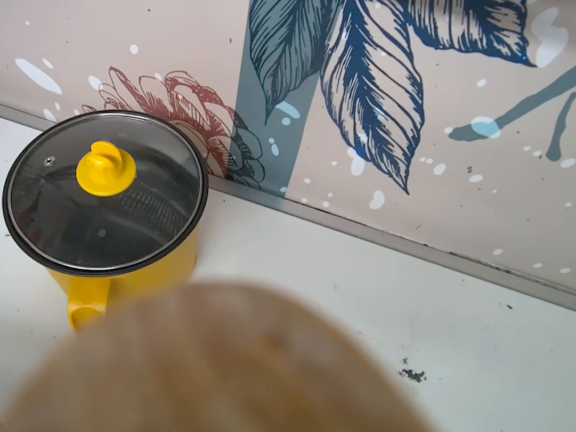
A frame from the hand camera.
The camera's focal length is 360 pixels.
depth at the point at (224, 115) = 447 mm
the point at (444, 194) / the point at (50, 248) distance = 428 mm
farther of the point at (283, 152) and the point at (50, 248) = The point at (283, 152)
